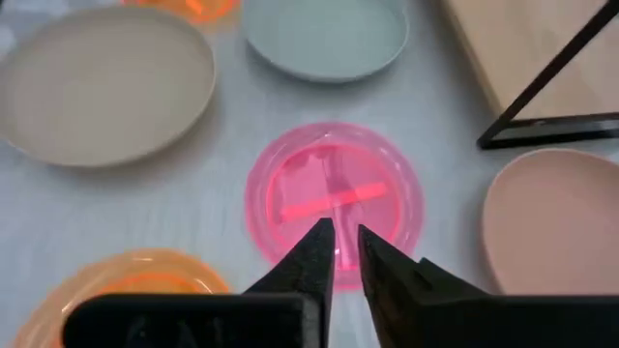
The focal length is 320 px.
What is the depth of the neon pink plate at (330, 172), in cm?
29.7
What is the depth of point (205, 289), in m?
0.237
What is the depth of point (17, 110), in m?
0.277
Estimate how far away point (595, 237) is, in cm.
27.8
